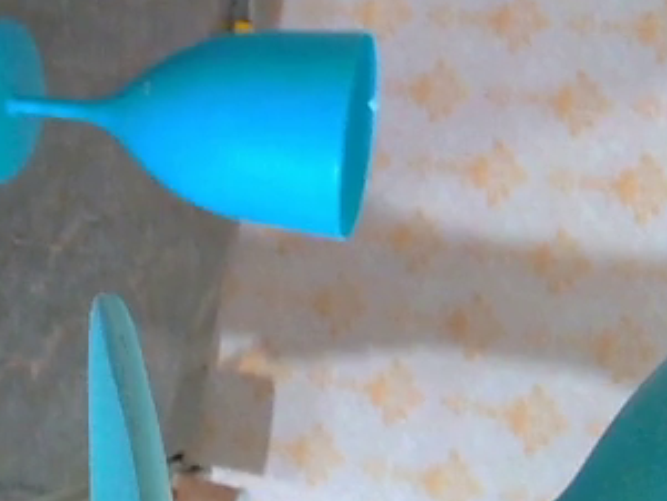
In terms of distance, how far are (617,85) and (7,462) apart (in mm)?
626

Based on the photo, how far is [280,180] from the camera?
327mm

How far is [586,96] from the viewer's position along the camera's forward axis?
82.7 centimetres

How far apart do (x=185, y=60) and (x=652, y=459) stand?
259mm

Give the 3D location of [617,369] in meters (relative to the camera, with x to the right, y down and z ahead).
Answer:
(0.240, 0.102, 0.800)

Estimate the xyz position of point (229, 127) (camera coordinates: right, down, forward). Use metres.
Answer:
(-0.040, -0.046, 0.327)

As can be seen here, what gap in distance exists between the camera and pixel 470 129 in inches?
33.02

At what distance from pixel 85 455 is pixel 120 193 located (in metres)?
0.167

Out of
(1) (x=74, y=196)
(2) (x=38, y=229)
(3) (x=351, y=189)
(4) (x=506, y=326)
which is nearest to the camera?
(3) (x=351, y=189)

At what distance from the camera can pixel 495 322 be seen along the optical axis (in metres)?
0.817

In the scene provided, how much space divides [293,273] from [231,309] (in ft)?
0.231

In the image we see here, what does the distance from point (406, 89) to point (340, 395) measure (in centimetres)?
29.6

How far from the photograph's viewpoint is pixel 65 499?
0.517 metres

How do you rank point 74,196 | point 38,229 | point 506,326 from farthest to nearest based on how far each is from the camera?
point 506,326, point 74,196, point 38,229

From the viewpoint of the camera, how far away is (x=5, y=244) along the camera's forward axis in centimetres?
40.6

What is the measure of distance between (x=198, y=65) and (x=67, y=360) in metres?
0.230

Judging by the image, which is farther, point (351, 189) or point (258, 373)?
point (258, 373)

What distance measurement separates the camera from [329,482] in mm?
824

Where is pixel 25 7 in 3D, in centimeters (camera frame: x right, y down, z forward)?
(-14.4, -11.5, 39.2)

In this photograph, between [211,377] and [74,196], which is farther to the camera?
[211,377]

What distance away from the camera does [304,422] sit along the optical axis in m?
0.832

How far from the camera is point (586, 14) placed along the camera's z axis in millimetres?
834
